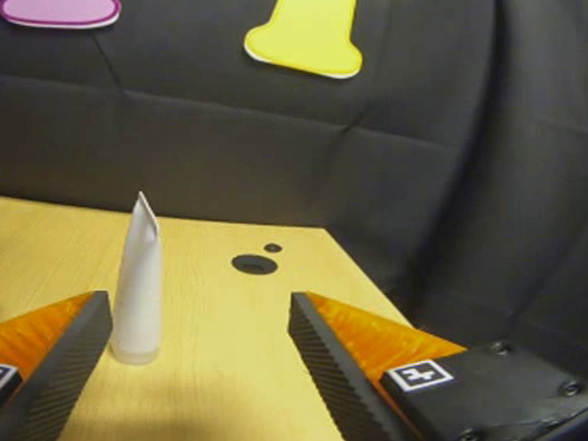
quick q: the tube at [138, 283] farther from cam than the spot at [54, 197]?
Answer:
Nope
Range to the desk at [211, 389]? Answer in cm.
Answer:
24 cm
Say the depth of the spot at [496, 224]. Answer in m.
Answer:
0.61 m
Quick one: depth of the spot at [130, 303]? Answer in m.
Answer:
0.22 m
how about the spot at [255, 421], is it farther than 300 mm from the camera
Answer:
Nope
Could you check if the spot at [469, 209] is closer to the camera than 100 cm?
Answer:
Yep
